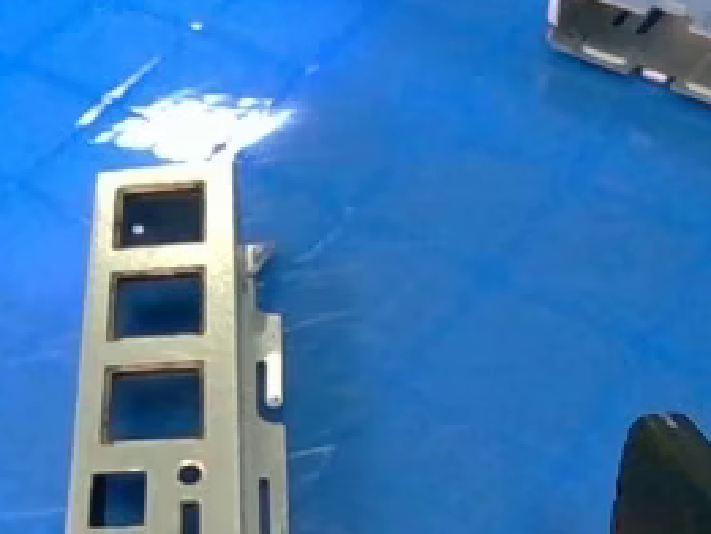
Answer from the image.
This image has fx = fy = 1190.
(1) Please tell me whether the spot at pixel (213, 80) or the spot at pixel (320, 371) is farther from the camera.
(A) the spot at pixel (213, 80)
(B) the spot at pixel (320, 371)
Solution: (A) the spot at pixel (213, 80)
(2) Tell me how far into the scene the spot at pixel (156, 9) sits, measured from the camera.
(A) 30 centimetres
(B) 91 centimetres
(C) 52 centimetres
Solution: (A) 30 centimetres
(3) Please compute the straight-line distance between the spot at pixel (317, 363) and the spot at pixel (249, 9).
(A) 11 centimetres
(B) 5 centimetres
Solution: (A) 11 centimetres
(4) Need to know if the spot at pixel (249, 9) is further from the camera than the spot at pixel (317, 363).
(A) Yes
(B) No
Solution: (A) Yes
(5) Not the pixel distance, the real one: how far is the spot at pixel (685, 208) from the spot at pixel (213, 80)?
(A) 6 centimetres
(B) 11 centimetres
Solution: (B) 11 centimetres
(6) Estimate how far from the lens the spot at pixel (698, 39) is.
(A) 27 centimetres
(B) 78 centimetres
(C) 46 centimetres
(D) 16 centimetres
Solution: (A) 27 centimetres
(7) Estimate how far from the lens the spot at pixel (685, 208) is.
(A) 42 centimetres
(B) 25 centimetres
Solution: (B) 25 centimetres
